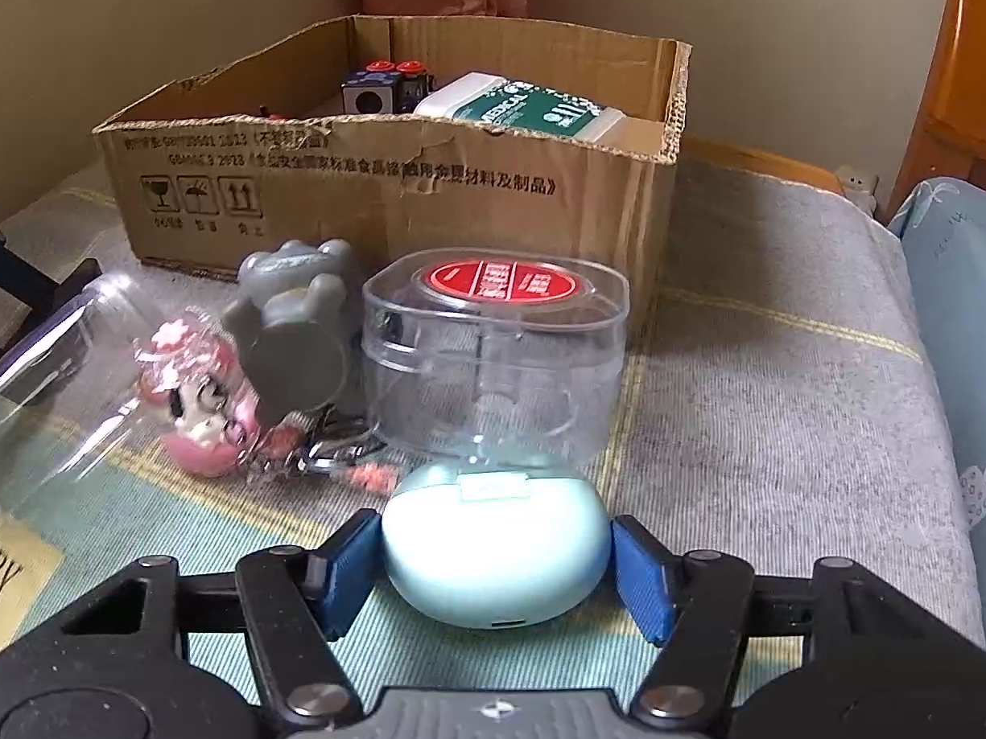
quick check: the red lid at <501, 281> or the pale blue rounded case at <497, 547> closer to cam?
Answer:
the pale blue rounded case
